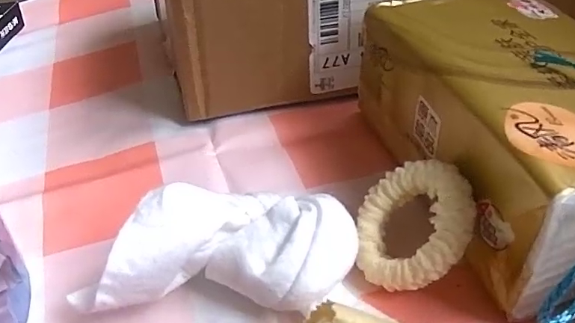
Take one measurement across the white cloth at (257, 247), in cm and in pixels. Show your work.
Real size ≈ 7.6 cm
Endpoints: (112, 247), (357, 248)
Size in the image = √((357 − 112)² + (248 − 247)²) = 245 px
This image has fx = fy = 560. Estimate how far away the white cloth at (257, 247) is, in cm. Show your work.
Distance from the camera = focal length × real size ÷ size in the image = 560 × 7.6 ÷ 245 = 17.4 cm
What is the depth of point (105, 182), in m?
0.231
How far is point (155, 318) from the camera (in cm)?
18.0
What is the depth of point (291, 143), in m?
0.253
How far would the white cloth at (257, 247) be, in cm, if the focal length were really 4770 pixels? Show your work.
Distance from the camera = focal length × real size ÷ size in the image = 4770 × 7.6 ÷ 245 = 148.0 cm
